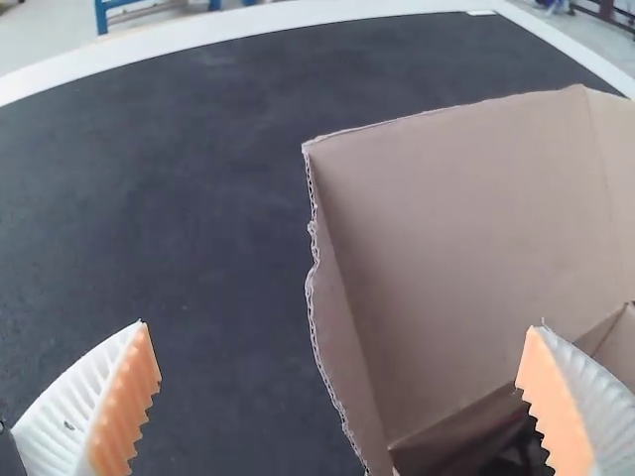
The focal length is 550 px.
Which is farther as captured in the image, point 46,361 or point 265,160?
point 265,160

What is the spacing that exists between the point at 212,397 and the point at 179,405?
2.2 centimetres

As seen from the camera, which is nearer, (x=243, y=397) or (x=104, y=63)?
(x=243, y=397)

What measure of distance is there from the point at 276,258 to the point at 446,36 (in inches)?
20.38

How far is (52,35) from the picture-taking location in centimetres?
278.4

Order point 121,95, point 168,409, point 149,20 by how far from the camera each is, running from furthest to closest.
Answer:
1. point 149,20
2. point 121,95
3. point 168,409

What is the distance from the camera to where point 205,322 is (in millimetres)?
361

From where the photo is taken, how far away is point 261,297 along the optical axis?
0.38 m

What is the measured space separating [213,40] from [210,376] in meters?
0.54

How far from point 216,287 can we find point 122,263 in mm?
83

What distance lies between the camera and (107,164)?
0.49 metres

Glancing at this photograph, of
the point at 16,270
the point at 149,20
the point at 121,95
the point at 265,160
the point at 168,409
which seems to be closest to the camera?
the point at 168,409

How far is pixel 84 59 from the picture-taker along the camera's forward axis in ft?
2.22

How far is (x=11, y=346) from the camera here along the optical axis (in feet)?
1.07

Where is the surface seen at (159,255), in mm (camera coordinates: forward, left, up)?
(403, 141, -6)

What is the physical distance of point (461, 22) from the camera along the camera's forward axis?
0.81 metres

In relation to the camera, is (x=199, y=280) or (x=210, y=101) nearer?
(x=199, y=280)

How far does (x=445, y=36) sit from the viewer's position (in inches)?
29.72

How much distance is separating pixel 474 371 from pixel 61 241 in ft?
1.15

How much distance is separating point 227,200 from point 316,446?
0.23 metres

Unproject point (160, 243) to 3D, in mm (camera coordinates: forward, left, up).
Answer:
(413, 144, 4)

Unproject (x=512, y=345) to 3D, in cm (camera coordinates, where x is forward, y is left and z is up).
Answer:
(23.7, -7.8, -4.5)

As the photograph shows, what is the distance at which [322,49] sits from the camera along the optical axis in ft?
2.26
